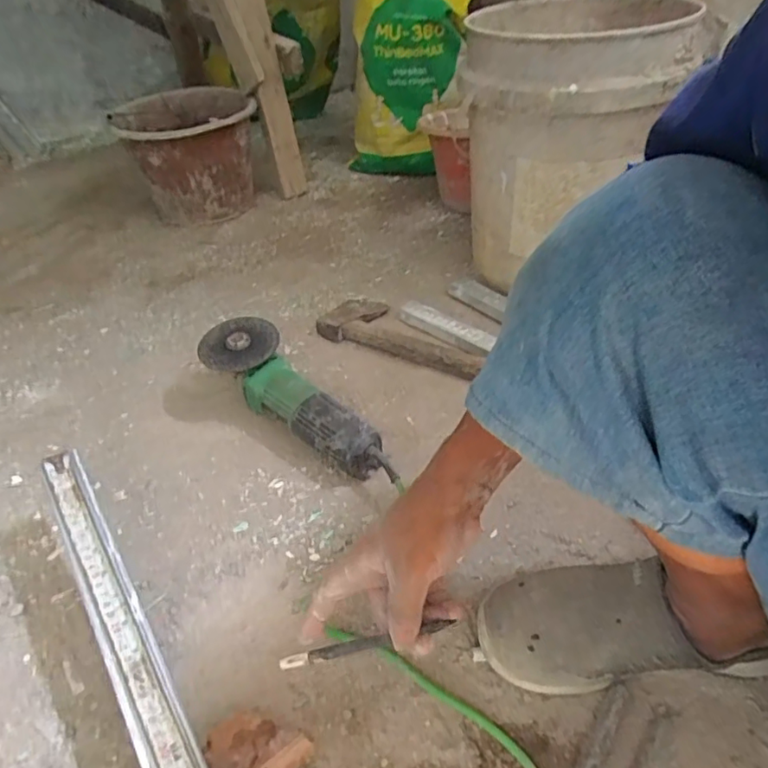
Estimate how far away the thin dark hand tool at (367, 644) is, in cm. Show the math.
Opposite edges: (279, 663), (455, 623)
Physical size across the line of sight ≈ 13.3 cm
Size in the image = √((455 − 279)² + (663 − 623)²) = 180 px
Focal length ≈ 570 px
Depth = focal length × physical size / size in the image = 570 × 13.3 / 180 = 42.1 cm
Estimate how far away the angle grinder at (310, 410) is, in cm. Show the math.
Opposite edges: (223, 321), (396, 484)
Physical size across the line of sight ≈ 28.1 cm
Size in the image = √((396 − 223)² + (484 − 321)²) = 238 px
Depth = focal length × physical size / size in the image = 570 × 28.1 / 238 = 67.3 cm
